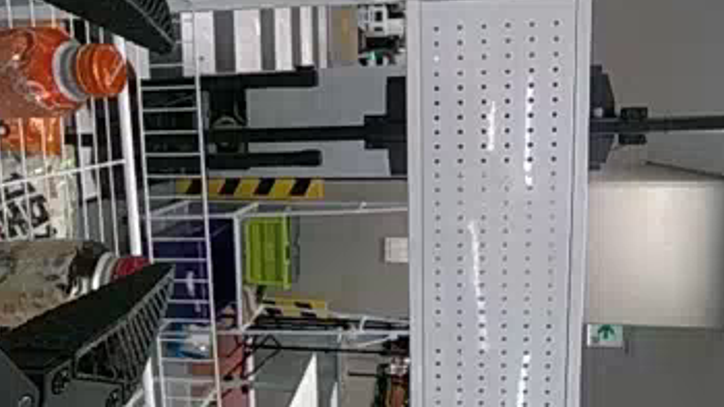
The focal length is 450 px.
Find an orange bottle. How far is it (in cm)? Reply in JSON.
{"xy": [40, 71], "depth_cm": 29.2}
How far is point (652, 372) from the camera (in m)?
2.580
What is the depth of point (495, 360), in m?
0.513
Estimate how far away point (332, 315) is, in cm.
224.8
